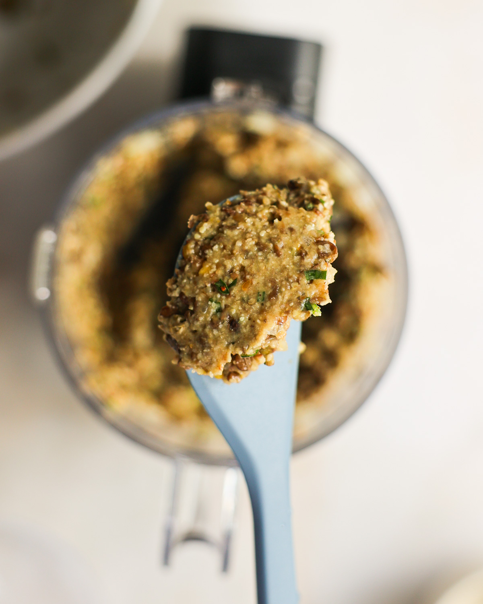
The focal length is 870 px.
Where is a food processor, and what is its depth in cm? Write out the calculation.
Position in the image: (263, 107)
Edge pixels: (223, 567), (256, 35)
Span in pixels = √((256 - 223)² + (567 - 35)²) = 533 px
Real span ≈ 25.0 cm
Distance from the camera = focal length · real span / span in pixels = 870 · 25.0 / 533 = 40.8 cm
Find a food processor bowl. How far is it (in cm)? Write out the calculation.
Position in the image: (340, 379)
Edge pixels: (48, 331), (404, 270)
Span in pixels = √((404 - 48)² + (331 - 270)²) = 361 px
Real span ≈ 17.2 cm
Distance from the camera = focal length · real span / span in pixels = 870 · 17.2 / 361 = 41.5 cm
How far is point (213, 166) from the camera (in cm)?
42.2
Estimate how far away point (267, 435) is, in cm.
31.4
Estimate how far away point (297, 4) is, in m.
0.446
